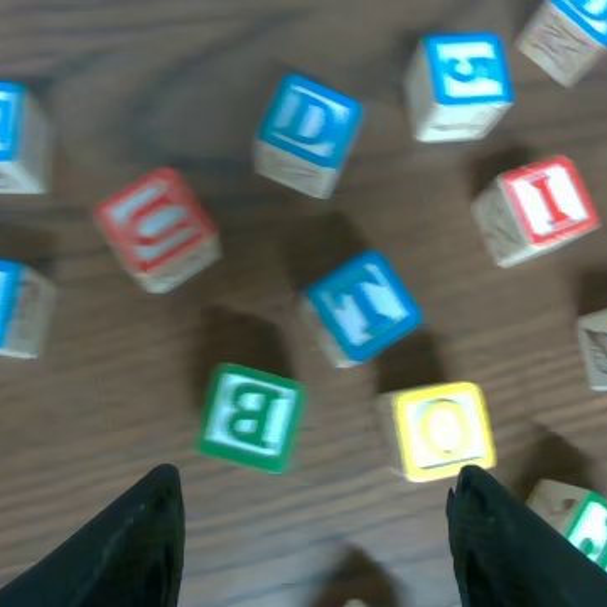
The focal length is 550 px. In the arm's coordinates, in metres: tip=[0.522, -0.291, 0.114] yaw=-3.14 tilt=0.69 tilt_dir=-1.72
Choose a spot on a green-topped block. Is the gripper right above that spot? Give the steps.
Green-topped block: at (253, 398)
Spot straight below the gripper: (278, 466)
Offset right in the picture ≈ -0.009 m
Offset up in the picture ≈ 0.021 m
Picture right, in the arm's axes = (cos(yaw), sin(yaw)) = (cos(-3.14), sin(-3.14)) = (-1.000, -0.002)
Picture up, in the arm's axes = (-sin(yaw), cos(yaw)) = (0.002, -1.000)
Move = offset right * picture right + offset up * picture up = -0.009 * (-1.000, -0.002) + 0.021 * (0.002, -1.000) = (0.009, -0.021) m
New position = tip + move = (0.522, -0.291) + (0.009, -0.021) = (0.531, -0.312) m
Distance to move = sqrt(0.009^2 + (-0.021)^2) = 0.023 m
Lined up (within 0.02 m)? 0.023 >= 0.02, so no
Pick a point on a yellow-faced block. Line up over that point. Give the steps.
Yellow-faced block: at (437, 413)
Spot straight below the gripper: (278, 466)
Offset right in the picture ≈ 0.052 m
Offset up in the picture ≈ 0.017 m
Picture right, in the arm's axes = (cos(yaw), sin(yaw)) = (cos(-3.14), sin(-3.14)) = (-1.000, -0.002)
Picture up, in the arm's axes = (-sin(yaw), cos(yaw)) = (0.002, -1.000)
Move = offset right * picture right + offset up * picture up = 0.052 * (-1.000, -0.002) + 0.017 * (0.002, -1.000) = (-0.052, -0.017) m
New position = tip + move = (0.522, -0.291) + (-0.052, -0.017) = (0.470, -0.308) m
Distance to move = sqrt((-0.052)^2 + (-0.017)^2) = 0.055 m
Lined up to begin with (within 0.02 m)? 0.055 >= 0.02, so no
